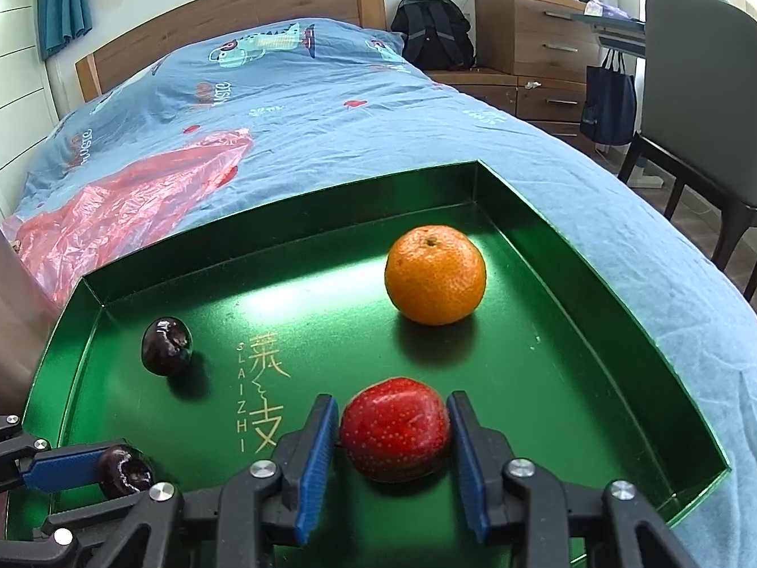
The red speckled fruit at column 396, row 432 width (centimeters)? 3.3
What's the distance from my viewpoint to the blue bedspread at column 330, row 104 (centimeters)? 52.6
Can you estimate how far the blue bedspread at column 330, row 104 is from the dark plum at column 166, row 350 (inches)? 21.4
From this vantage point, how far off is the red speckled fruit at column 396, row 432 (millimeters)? 94
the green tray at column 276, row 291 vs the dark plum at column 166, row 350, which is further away green tray
